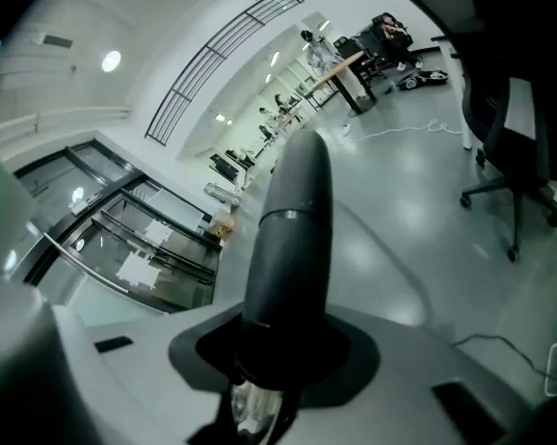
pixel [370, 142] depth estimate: 1.35 meters
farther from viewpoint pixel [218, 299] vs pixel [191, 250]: Pixel [191, 250]
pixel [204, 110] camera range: 3.19 meters
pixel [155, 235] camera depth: 2.14 meters
